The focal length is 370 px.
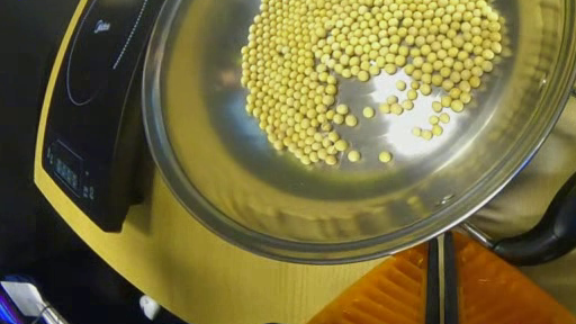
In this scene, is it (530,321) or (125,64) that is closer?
(530,321)

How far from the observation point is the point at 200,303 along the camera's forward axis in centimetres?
31.9

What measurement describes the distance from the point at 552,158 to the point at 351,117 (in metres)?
0.118

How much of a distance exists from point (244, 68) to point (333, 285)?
0.177 metres

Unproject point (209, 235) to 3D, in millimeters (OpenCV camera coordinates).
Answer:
(-72, 73, 309)

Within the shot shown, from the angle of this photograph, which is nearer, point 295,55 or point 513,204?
point 513,204

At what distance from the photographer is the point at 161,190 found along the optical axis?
35.8 centimetres

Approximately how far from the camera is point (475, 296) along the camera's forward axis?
0.315 ft

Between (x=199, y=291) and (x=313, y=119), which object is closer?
(x=313, y=119)

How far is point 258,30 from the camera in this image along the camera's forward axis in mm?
247

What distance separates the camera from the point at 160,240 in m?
0.357

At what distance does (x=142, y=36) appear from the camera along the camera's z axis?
32.9 cm

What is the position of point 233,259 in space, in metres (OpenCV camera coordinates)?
(-0.050, 0.090, 0.291)

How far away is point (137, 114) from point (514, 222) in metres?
0.333

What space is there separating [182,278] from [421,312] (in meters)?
0.292

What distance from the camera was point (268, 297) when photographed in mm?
268

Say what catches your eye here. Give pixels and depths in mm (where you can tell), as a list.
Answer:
- black induction cooktop [100, 57]
- steel pot [365, 57]: 200 mm

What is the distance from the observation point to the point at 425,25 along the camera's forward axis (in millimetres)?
178
